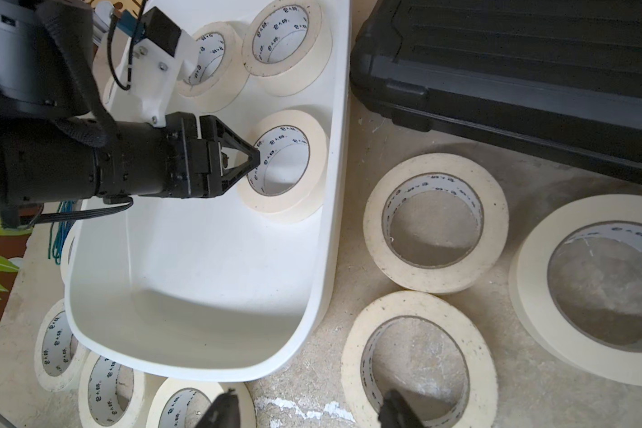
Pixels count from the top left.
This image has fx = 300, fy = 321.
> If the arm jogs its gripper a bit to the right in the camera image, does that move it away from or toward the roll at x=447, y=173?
toward
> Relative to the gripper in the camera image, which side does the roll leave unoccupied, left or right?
left
